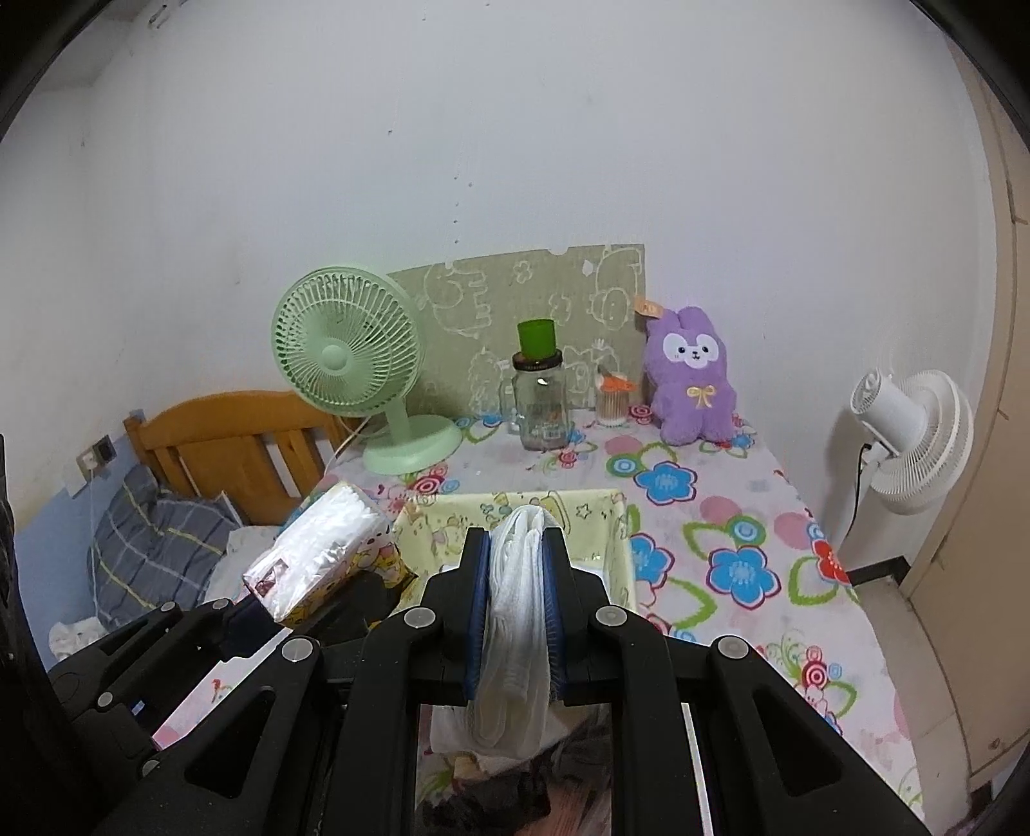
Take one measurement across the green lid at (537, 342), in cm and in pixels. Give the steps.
Actual size ~ 5.5 cm
Opposite edges: (535, 320), (540, 359)
Size in the image = sqrt((540 - 535)**2 + (359 - 320)**2) = 39 px
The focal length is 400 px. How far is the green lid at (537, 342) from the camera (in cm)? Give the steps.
Distance from the camera = focal length * actual size / size in the image = 400 * 5.5 / 39 = 56.4 cm
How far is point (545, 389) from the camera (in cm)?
54.3
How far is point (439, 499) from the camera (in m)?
0.357
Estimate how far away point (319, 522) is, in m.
0.114
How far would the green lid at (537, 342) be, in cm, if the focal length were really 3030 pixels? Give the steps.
Distance from the camera = focal length * actual size / size in the image = 3030 * 5.5 / 39 = 427.3 cm
